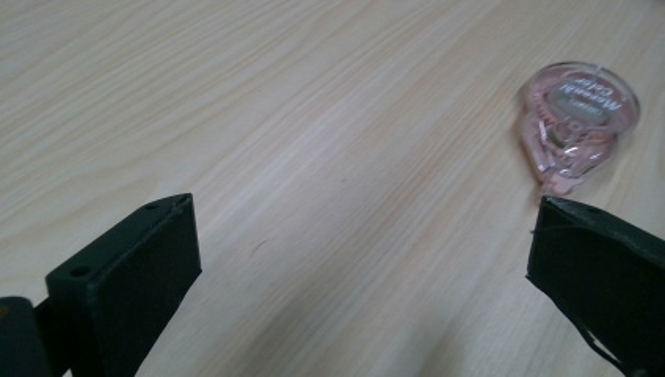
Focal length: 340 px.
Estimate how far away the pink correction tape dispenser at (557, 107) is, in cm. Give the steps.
Physical size ≈ 5.7 cm
Opposite edges: (531, 77), (604, 159)
Size in pixels = sqrt((604 - 531)^2 + (159 - 77)^2) = 110 px
Depth = focal length * physical size / size in pixels = 340 * 5.7 / 110 = 17.6 cm
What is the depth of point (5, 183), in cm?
15.0
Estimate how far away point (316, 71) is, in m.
0.194
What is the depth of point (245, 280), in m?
0.130
